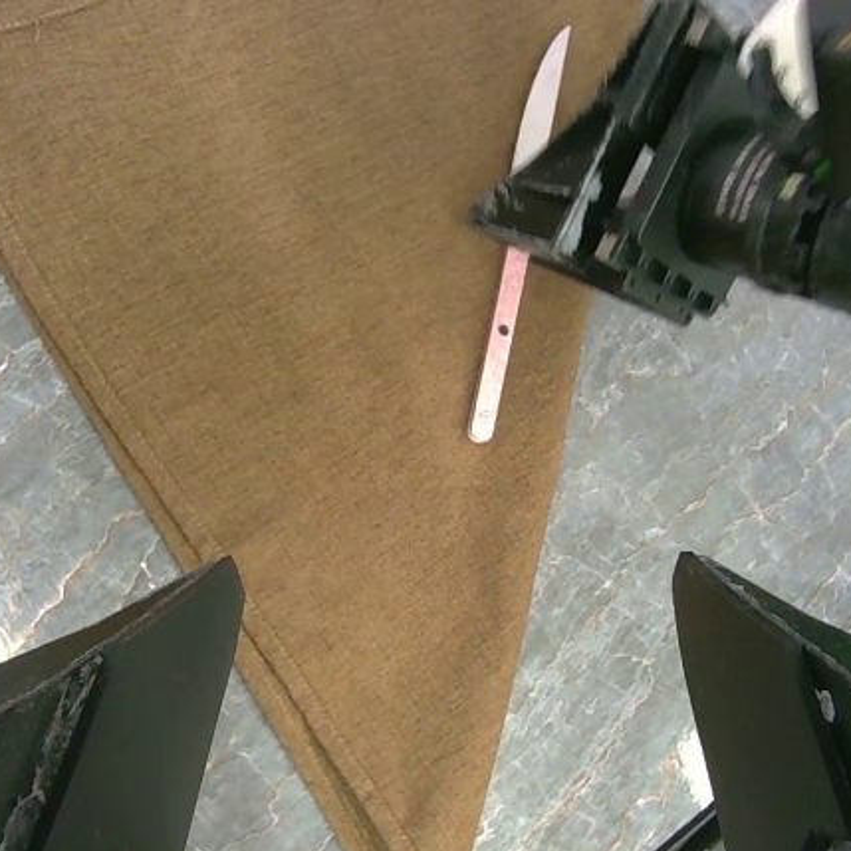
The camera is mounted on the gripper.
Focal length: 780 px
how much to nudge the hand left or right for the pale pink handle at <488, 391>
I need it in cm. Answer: 1.5 cm right
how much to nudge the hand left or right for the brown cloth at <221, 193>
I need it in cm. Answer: 10.4 cm left
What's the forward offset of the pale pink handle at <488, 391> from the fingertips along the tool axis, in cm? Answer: around 20.2 cm
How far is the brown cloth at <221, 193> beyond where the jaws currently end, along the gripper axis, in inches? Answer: around 9.1 in
